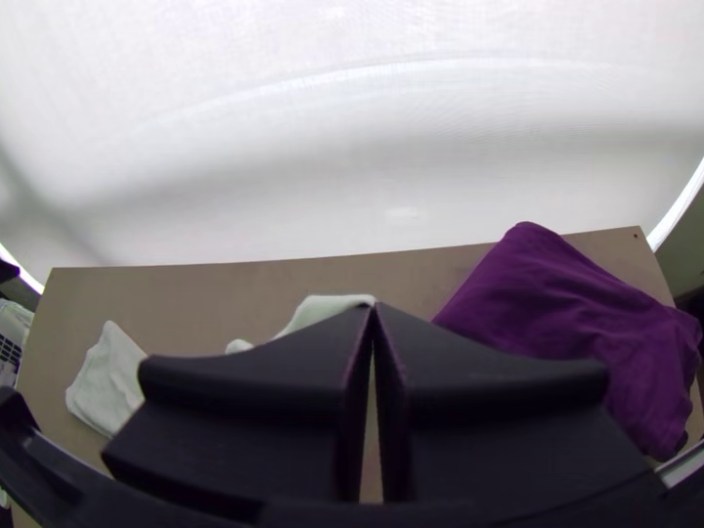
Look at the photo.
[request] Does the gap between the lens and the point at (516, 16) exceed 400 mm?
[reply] no
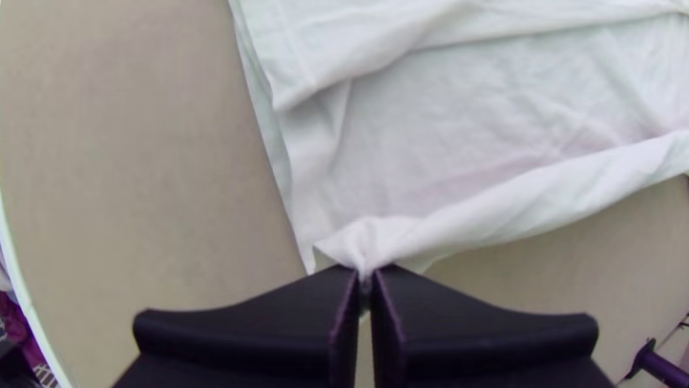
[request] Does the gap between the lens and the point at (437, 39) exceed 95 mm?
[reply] yes
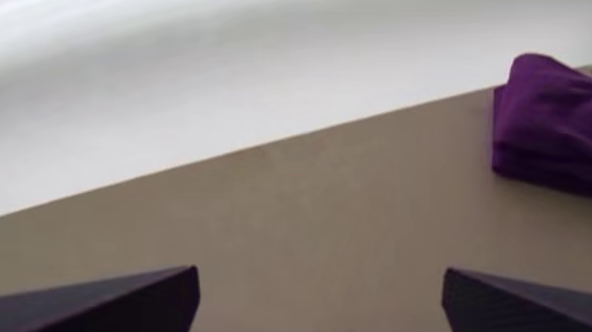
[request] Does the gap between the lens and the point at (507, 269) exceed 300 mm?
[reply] yes
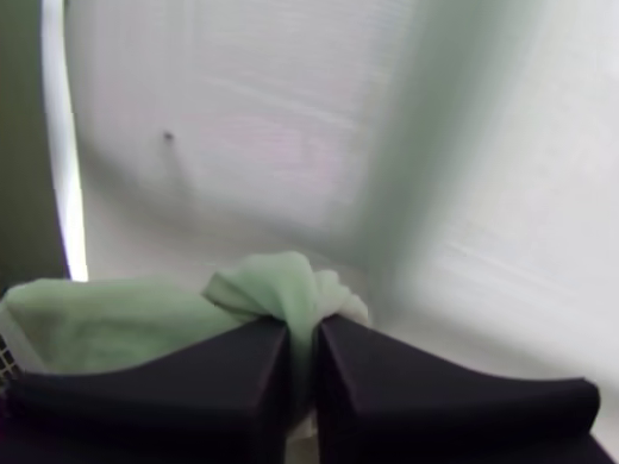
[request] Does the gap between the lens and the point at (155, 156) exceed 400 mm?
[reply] yes
